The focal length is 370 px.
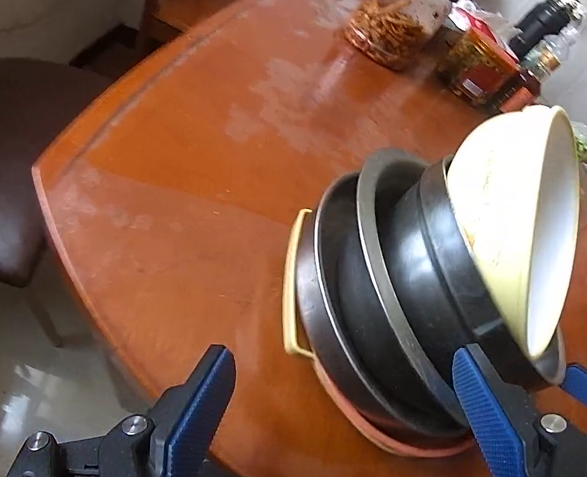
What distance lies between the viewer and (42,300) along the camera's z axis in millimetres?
732

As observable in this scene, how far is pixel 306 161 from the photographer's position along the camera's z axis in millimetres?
242

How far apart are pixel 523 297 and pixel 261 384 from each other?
112 millimetres

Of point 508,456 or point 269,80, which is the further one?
point 269,80

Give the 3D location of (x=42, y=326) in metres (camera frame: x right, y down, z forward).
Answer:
(-0.587, 0.190, 0.683)

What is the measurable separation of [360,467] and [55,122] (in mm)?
600

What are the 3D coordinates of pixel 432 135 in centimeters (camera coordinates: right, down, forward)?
(14.3, -11.0, 35.5)

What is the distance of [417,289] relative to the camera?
0.389 ft

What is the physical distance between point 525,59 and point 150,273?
0.889 metres

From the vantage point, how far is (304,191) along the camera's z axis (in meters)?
0.225

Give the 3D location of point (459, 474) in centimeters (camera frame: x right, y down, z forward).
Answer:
(8.9, 13.4, 16.0)

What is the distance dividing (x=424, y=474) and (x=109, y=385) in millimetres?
780

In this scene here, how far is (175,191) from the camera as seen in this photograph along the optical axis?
0.186 m

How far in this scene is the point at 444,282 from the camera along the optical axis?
0.366ft

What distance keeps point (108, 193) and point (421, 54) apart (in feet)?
1.699

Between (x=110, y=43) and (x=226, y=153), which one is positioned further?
(x=110, y=43)

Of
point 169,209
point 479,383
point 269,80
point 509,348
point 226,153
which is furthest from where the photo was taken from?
point 269,80

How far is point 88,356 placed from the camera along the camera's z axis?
2.389 ft

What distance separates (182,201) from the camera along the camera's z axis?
7.29 inches

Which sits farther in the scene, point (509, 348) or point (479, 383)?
point (509, 348)

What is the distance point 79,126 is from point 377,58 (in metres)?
0.334

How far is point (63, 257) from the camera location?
0.462 feet

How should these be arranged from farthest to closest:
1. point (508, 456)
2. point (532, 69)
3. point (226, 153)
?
point (532, 69)
point (226, 153)
point (508, 456)
